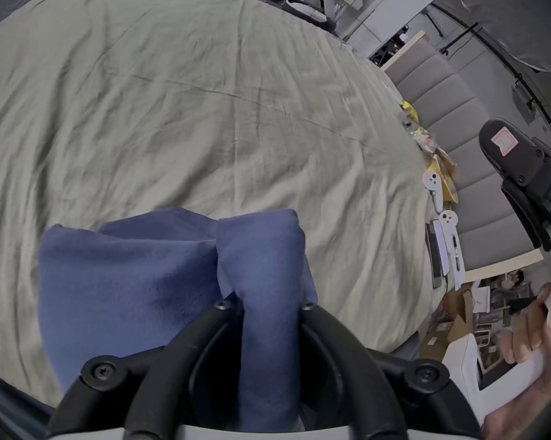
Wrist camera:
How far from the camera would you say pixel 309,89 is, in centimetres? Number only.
33.4
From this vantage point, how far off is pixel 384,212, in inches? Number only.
12.8
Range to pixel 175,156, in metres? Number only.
0.172
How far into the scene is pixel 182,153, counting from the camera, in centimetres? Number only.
17.6
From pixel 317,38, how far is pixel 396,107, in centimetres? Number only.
39.9
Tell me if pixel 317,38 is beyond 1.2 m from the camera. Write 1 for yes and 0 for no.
0
